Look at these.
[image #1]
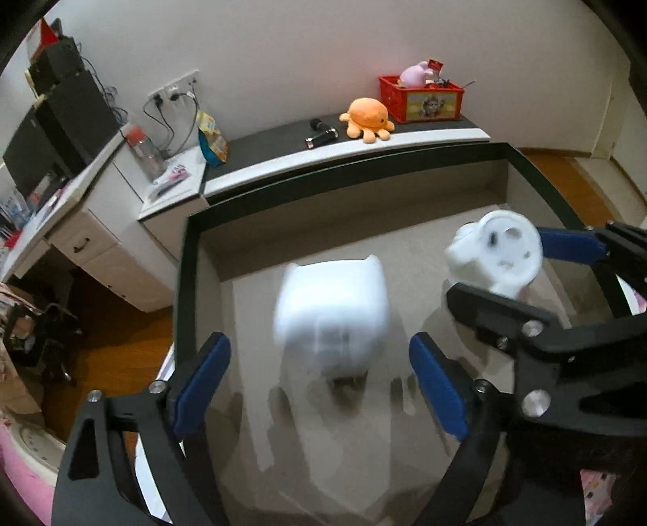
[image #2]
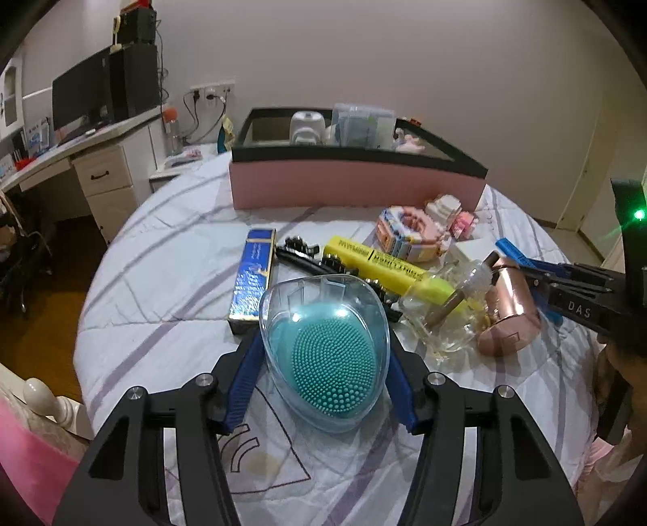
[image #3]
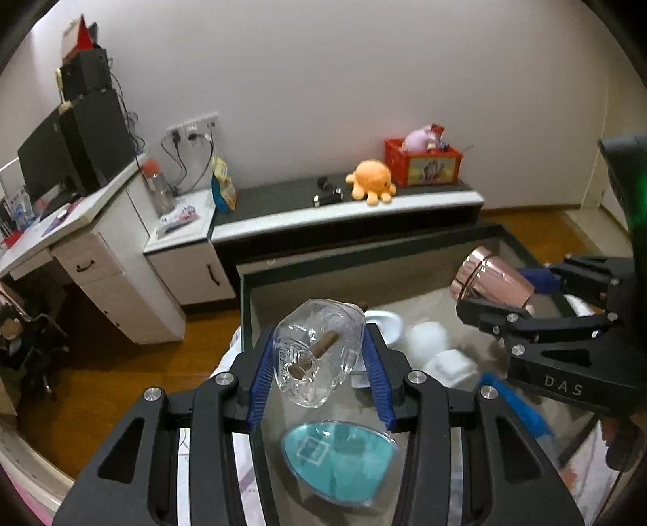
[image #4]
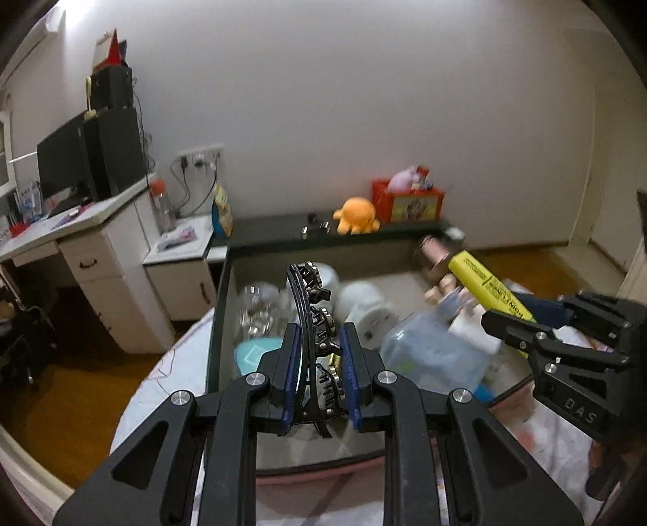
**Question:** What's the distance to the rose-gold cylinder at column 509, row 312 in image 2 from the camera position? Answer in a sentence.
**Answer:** The distance from the camera to the rose-gold cylinder at column 509, row 312 in image 2 comes out to 0.109 m.

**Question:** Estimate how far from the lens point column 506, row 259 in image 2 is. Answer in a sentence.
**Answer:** Point column 506, row 259 in image 2 lies at roughly 0.134 m from the camera.

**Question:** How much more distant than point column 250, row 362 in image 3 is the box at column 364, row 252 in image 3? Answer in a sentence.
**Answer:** The depth gap between point column 250, row 362 in image 3 and the farther box at column 364, row 252 in image 3 is 0.121 m.

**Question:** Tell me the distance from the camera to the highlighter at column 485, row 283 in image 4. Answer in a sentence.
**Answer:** The highlighter at column 485, row 283 in image 4 appears at a camera distance of 0.142 m.

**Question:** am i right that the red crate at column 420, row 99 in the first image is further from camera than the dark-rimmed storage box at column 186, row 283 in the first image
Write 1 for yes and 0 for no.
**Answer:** 1

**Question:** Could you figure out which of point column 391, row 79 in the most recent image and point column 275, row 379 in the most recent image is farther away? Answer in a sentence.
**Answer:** Between point column 391, row 79 in the most recent image and point column 275, row 379 in the most recent image, the more distant from the lens is point column 391, row 79 in the most recent image.

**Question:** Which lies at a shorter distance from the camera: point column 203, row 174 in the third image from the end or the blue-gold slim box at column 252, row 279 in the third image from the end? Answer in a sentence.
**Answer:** Of point column 203, row 174 in the third image from the end and the blue-gold slim box at column 252, row 279 in the third image from the end, the lower depth value goes to the blue-gold slim box at column 252, row 279 in the third image from the end.

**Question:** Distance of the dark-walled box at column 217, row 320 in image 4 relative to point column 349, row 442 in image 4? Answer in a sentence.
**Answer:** The distance of point column 349, row 442 in image 4 from the dark-walled box at column 217, row 320 in image 4 is about 0.140 m.

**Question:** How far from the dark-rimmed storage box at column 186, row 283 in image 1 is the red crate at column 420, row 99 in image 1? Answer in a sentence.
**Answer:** The red crate at column 420, row 99 in image 1 and the dark-rimmed storage box at column 186, row 283 in image 1 are 1.045 m apart.

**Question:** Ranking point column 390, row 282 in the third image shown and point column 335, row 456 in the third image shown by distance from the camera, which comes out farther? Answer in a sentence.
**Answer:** Of point column 390, row 282 in the third image shown and point column 335, row 456 in the third image shown, the more distant from the viewpoint is point column 390, row 282 in the third image shown.

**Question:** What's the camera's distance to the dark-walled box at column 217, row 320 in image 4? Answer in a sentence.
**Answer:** The depth of the dark-walled box at column 217, row 320 in image 4 is 0.188 m.

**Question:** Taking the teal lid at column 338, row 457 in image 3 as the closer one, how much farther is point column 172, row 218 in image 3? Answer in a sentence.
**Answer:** With the teal lid at column 338, row 457 in image 3 set to zero depth, point column 172, row 218 in image 3 sits at 0.787 m.

